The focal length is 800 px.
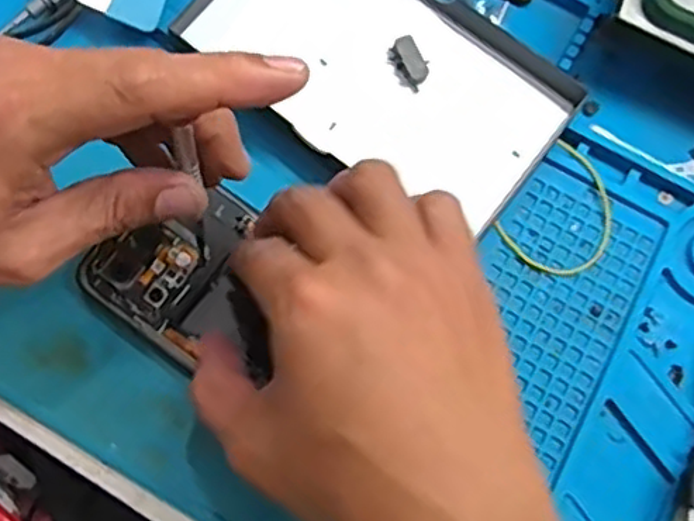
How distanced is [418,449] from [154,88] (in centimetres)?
13.4

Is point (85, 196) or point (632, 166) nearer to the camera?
point (85, 196)

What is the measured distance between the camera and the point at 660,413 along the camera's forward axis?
384 mm

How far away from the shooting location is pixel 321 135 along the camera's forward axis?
0.377 metres

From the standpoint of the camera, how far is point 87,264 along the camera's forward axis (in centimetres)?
35.8

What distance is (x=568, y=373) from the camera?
15.12 inches

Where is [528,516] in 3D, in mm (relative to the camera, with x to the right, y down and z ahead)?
(54, 77, 259)

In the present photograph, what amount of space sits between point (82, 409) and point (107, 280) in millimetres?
57

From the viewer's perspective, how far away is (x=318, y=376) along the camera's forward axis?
0.819 feet

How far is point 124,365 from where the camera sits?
1.169 feet

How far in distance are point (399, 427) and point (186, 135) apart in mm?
124

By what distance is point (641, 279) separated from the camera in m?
0.396

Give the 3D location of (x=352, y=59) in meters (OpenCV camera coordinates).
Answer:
(0.001, -0.099, 0.393)

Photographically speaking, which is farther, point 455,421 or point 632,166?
point 632,166

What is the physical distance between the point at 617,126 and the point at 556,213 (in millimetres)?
56

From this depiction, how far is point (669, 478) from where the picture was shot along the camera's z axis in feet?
1.232

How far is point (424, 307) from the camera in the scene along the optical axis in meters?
0.262

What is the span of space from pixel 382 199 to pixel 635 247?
168 millimetres

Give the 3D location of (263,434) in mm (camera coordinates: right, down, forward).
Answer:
(-29, 57, 271)

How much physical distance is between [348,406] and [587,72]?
0.813 ft
